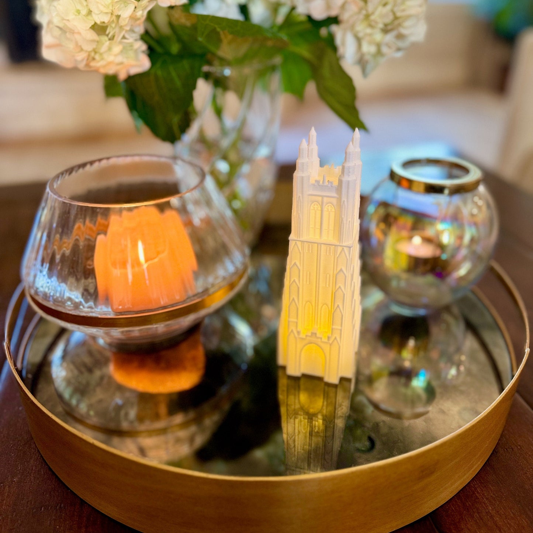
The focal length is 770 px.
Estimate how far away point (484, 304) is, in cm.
67.0
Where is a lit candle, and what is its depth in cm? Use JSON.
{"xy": [144, 260], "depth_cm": 54.3}
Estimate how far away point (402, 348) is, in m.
0.623
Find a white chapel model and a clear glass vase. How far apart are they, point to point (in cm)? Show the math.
White chapel model: at (322, 269), depth ≈ 52.9 cm
Clear glass vase: at (237, 136), depth ≈ 71.1 cm
Difference in the image plane ≈ 13.8 cm
Depth difference = 71.1 − 52.9 = 18.2 cm
Straight-line distance = √(difference in the image plane² + depth difference²) = √(13.8² + 18.2²) = 22.8 cm
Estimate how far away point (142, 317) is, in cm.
54.1
